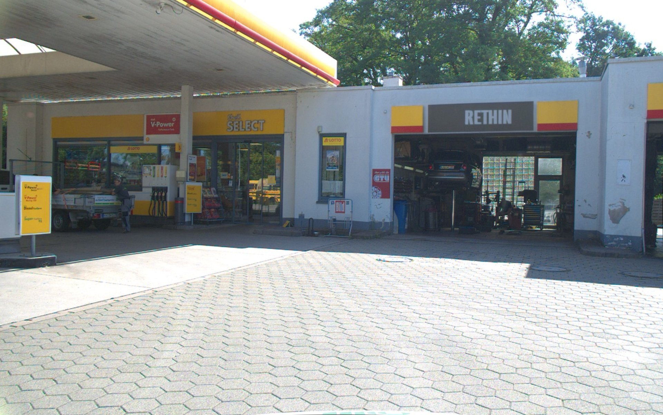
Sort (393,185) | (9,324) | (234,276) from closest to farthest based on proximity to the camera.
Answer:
(9,324) → (234,276) → (393,185)

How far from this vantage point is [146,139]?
1967 centimetres

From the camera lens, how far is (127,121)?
2142 centimetres

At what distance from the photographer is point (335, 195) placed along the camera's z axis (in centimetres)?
1711

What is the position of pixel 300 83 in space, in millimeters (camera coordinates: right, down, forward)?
(-1256, -3913, 19043)

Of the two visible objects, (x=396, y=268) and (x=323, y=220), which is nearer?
(x=396, y=268)

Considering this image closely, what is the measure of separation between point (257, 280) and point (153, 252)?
382 cm

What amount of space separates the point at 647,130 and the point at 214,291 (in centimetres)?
1294

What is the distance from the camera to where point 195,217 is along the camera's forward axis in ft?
67.4

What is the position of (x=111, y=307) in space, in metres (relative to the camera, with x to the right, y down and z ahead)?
(-2.54, 1.10, 6.28)

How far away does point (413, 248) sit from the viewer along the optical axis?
40.8 feet

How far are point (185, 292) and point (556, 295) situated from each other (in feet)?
16.1

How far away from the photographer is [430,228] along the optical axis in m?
18.8

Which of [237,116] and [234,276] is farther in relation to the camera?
[237,116]

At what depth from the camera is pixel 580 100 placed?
15.9 meters

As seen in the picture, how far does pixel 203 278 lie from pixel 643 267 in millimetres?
7516

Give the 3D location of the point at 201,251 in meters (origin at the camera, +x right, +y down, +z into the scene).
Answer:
(-2.77, 0.92, 11.42)

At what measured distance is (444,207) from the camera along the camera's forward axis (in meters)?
24.5

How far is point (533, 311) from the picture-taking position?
6.51 meters

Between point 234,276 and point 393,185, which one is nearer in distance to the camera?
point 234,276

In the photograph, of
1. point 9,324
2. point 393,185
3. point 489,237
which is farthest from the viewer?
point 393,185

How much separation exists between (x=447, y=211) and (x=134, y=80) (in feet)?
47.5

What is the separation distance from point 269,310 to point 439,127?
1222 cm
